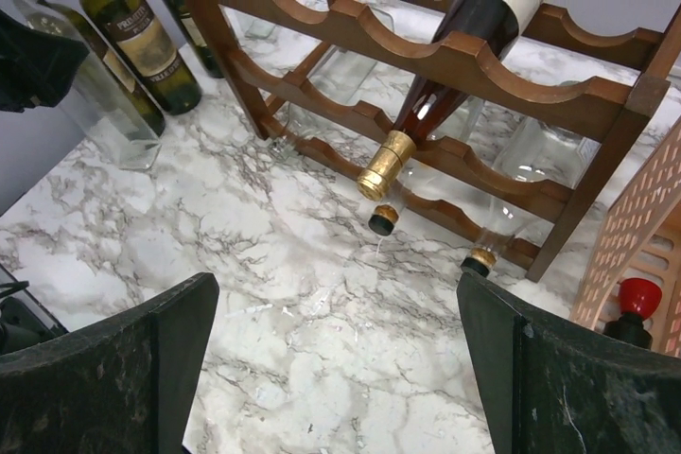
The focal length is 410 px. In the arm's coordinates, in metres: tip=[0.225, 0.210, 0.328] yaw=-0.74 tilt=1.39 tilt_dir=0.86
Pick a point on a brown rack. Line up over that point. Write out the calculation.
Brown rack: pixel (600, 108)
Where the gripper would land: (397, 398)
Gap right in the image ≈ 0.144 m
Gap up in the image ≈ 0.122 m
Image right, in the arm's axes = (cos(yaw), sin(yaw)) = (cos(-0.74), sin(-0.74)) = (0.738, -0.674)
Image up, in the arm's axes = (-sin(yaw), cos(yaw)) = (0.674, 0.738)
Move = gap right · image right + gap up · image up = 0.144 · (0.738, -0.674) + 0.122 · (0.674, 0.738) = (0.189, -0.007) m
New position = tip + move = (0.225, 0.210) + (0.189, -0.007) = (0.414, 0.203) m
Distance to move = √(0.189² + (-0.007)²) = 0.189 m
Lined up already (within 0.02 m)? 0.189 ≥ 0.02, so no
